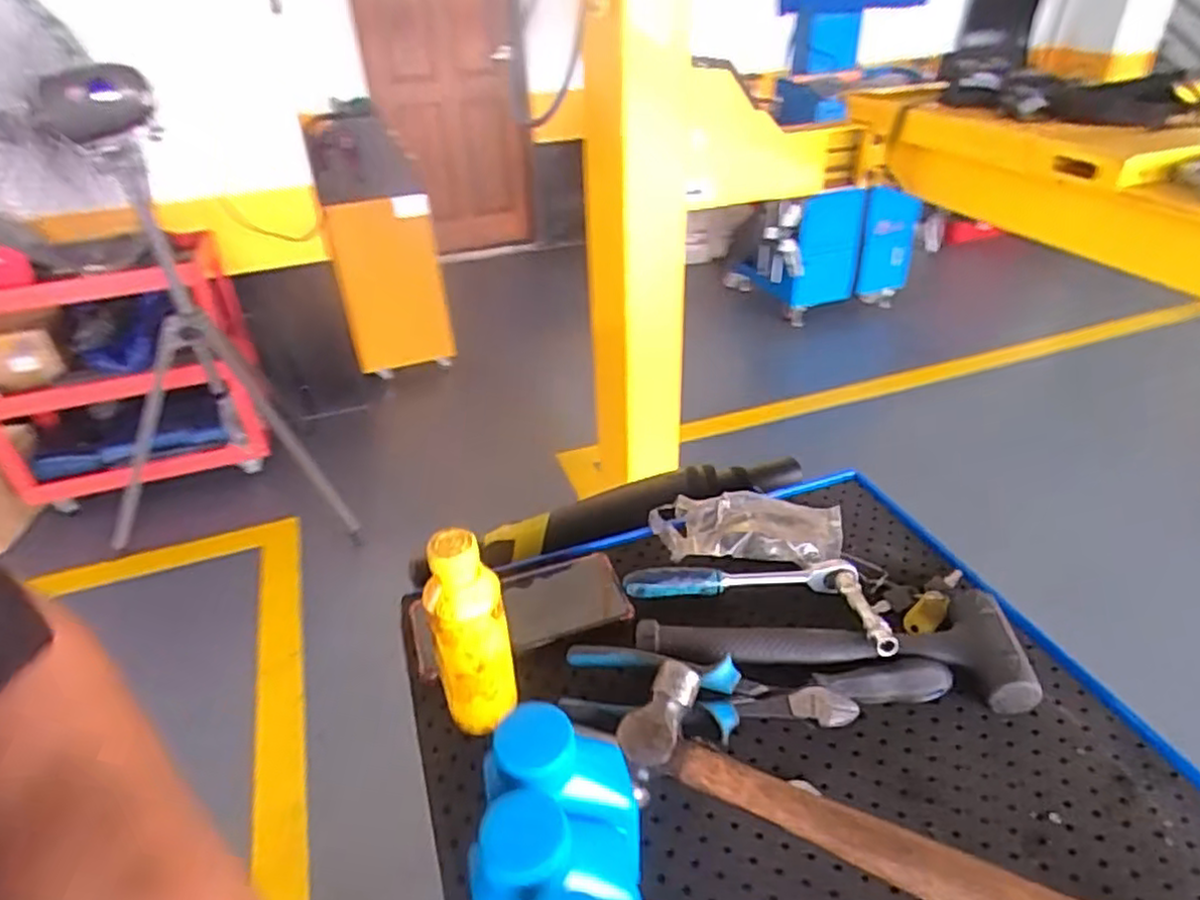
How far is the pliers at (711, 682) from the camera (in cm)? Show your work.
Edge pixels: (572, 666), (857, 704)
True size across the line of sight ≈ 20.0 cm
Size in the image = √((857 - 572)² + (704 - 666)²) = 288 px
Focal length ≈ 710 px
Distance from the camera = focal length · true size / size in the image = 710 · 20.0 / 288 = 49.3 cm
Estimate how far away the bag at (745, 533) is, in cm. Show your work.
Edge pixels: (649, 523), (843, 532)
True size across the line of sight ≈ 17.5 cm
Size in the image = √((843 - 649)² + (532 - 523)²) = 194 px
Distance from the camera = focal length · true size / size in the image = 710 · 17.5 / 194 = 64.0 cm
